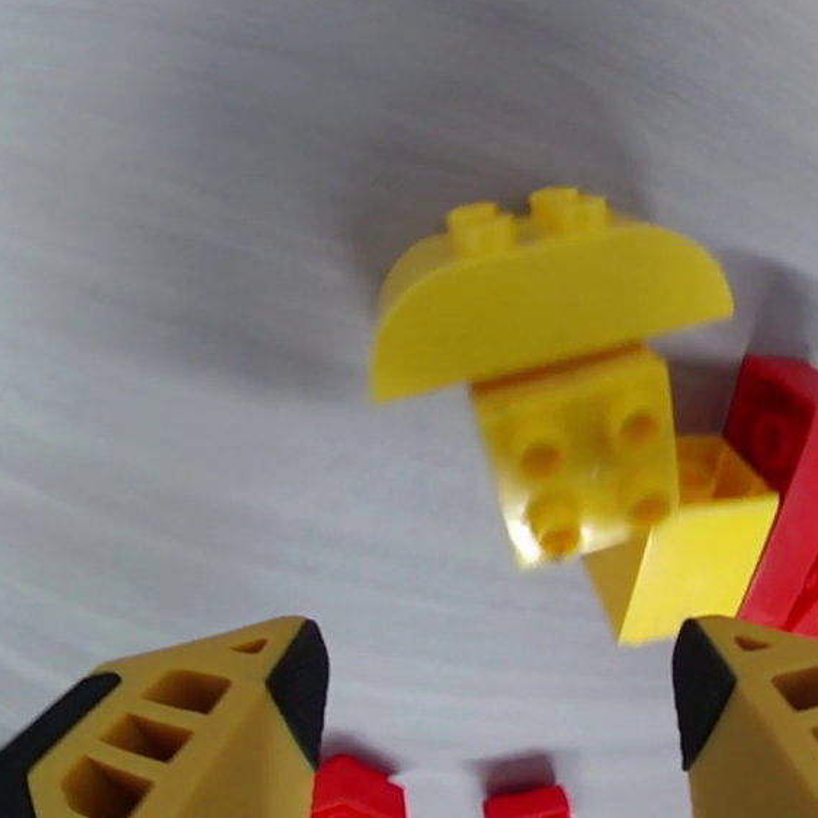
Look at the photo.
Prompt: How far are the gripper fingertips from the yellow lego @ column 689, row 567? No need to be exact.
Response: about 2 in

